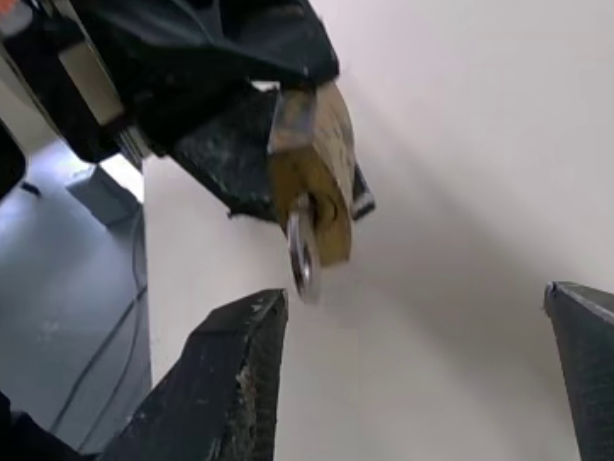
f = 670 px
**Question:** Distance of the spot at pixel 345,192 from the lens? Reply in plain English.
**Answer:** The distance between the lens and the spot at pixel 345,192 is 115 millimetres.

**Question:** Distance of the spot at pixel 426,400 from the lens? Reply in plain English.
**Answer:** The distance between the lens and the spot at pixel 426,400 is 197 millimetres.

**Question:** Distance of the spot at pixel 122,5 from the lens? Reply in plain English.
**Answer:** The distance between the lens and the spot at pixel 122,5 is 139 millimetres.

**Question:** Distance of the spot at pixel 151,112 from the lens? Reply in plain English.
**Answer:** The distance between the lens and the spot at pixel 151,112 is 176 millimetres.

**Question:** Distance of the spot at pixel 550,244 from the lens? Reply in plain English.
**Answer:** The distance between the lens and the spot at pixel 550,244 is 207 millimetres.

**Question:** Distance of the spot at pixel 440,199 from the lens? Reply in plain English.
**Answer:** The distance between the lens and the spot at pixel 440,199 is 246 millimetres.

